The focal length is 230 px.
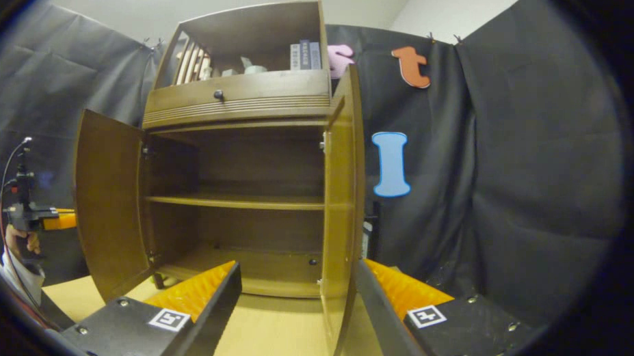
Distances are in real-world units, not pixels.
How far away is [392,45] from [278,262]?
4.308 feet

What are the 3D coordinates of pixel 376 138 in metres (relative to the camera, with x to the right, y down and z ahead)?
(0.259, -0.192, 0.908)

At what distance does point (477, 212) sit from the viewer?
0.85m

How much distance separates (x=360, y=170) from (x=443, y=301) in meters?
0.16

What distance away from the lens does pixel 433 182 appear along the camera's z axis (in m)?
0.90

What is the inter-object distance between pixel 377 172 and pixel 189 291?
882mm

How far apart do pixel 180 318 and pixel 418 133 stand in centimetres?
104.5

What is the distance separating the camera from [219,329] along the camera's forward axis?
0.273 ft

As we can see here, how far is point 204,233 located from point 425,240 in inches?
39.74

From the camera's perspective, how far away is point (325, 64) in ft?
1.74

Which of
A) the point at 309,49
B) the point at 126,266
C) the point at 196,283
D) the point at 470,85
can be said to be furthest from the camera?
the point at 470,85

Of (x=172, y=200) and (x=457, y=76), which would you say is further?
(x=457, y=76)

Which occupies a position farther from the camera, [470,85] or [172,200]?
[470,85]

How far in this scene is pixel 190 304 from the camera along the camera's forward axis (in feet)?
0.27

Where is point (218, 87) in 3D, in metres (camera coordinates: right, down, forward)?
(-0.259, -0.275, 0.497)

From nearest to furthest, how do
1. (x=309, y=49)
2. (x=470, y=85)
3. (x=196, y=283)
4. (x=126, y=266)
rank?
(x=196, y=283) → (x=126, y=266) → (x=309, y=49) → (x=470, y=85)

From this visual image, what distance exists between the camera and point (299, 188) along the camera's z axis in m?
0.86

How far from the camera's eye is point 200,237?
857mm

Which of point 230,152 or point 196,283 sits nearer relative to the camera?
point 196,283

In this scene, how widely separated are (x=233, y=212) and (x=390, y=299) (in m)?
0.86

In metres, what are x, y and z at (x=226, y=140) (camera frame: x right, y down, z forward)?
(-0.375, -0.177, 0.839)

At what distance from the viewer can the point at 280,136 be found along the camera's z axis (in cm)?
75.3

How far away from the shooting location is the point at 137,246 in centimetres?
45.1
